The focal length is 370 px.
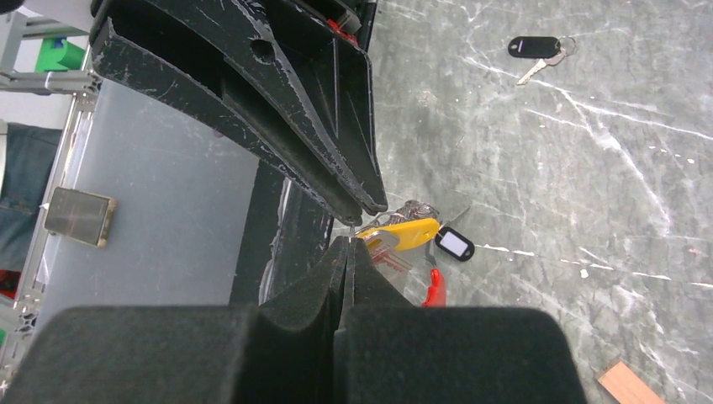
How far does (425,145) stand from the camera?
1.306 feet

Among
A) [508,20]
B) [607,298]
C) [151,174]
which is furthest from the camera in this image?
[151,174]

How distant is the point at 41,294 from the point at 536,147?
0.79 m

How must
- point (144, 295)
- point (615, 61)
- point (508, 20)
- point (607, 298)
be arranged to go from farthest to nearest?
point (144, 295), point (508, 20), point (615, 61), point (607, 298)

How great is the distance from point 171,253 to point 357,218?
1.433ft

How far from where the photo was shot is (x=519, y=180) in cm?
35.6

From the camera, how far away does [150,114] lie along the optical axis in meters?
0.57

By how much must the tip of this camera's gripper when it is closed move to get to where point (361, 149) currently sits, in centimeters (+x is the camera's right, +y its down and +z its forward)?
(0.5, -4.1, 1.5)

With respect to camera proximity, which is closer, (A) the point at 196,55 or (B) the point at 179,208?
(A) the point at 196,55

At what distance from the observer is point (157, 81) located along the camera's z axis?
13.8 centimetres

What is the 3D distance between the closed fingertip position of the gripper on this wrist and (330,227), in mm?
276

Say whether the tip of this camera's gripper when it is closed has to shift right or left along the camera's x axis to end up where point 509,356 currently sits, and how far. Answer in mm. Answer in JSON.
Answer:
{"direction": "right", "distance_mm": 18}

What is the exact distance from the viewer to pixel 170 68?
0.14 meters

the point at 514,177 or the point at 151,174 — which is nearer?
the point at 514,177

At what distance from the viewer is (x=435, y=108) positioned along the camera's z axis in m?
0.40

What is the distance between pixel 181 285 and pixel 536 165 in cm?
46.2

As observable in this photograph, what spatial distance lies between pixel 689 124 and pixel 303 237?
388 mm

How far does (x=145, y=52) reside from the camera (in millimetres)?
129

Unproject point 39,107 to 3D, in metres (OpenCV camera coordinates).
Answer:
(-0.726, -0.209, 0.812)

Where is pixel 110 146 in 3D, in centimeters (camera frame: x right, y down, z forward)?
(-42.1, -8.9, 60.3)

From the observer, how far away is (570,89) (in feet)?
1.15

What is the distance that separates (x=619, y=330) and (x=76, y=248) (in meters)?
0.74

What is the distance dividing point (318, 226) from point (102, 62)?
1.024 ft

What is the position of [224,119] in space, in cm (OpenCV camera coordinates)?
(-5.7, -3.3, 15.0)

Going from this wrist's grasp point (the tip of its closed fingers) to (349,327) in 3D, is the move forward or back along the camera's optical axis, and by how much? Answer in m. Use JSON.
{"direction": "back", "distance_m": 0.117}

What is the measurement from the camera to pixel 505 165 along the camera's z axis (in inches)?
14.27

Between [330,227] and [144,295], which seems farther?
[144,295]
